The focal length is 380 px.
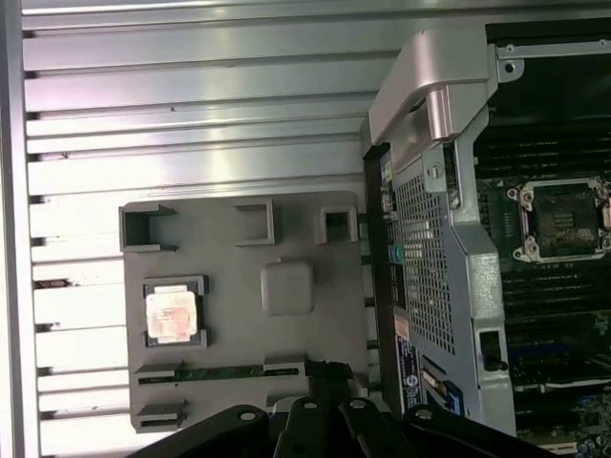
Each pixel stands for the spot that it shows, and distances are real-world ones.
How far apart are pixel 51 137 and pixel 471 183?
367 millimetres

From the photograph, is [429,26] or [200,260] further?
[429,26]

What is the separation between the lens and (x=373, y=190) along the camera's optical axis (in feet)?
1.124

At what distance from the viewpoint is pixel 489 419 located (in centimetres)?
18.6

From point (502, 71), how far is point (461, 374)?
164 mm

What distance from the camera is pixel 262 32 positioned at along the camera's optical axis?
0.364m

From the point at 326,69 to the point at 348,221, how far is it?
0.508 feet

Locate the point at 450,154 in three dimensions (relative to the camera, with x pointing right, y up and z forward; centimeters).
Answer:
(8.1, 4.4, 20.8)

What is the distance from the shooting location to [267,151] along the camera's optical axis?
1.178 ft

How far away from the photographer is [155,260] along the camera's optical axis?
1.131ft

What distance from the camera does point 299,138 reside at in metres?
0.361

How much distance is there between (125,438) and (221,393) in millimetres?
99

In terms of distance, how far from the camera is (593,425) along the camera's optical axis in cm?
34.0

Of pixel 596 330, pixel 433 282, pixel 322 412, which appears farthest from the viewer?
pixel 596 330

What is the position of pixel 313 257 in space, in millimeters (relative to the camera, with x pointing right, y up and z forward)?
(9, -21, 350)

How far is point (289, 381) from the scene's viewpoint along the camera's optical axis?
1.126ft

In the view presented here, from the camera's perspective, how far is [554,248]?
34.3 centimetres

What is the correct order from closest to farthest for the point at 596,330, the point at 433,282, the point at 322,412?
the point at 322,412 → the point at 433,282 → the point at 596,330

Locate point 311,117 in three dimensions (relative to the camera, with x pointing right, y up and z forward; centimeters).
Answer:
(0.7, 11.2, 36.2)

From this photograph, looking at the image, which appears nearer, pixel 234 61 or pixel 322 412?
pixel 322 412

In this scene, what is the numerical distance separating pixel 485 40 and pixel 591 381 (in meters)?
0.248

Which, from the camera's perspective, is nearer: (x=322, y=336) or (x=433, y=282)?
(x=433, y=282)

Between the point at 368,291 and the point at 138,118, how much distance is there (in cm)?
27.2
